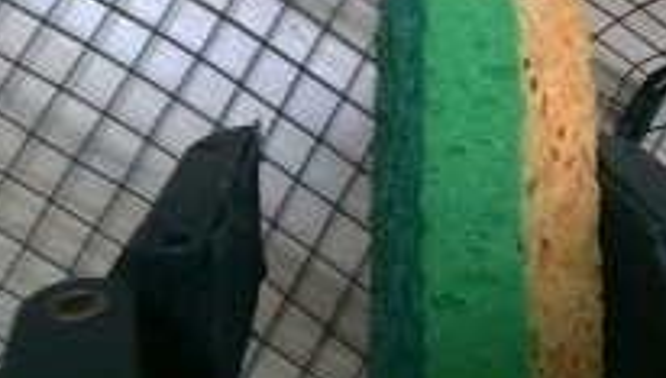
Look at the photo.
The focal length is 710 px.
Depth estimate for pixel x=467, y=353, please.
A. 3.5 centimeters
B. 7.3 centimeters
B
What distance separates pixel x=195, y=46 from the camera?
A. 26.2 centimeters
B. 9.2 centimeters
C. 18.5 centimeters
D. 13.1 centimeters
C
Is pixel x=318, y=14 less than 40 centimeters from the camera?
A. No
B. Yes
B
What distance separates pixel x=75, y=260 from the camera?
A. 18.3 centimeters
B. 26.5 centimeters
A
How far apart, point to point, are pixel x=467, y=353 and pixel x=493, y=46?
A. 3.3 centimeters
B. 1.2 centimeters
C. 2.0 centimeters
A
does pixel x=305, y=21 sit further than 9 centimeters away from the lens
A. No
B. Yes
B
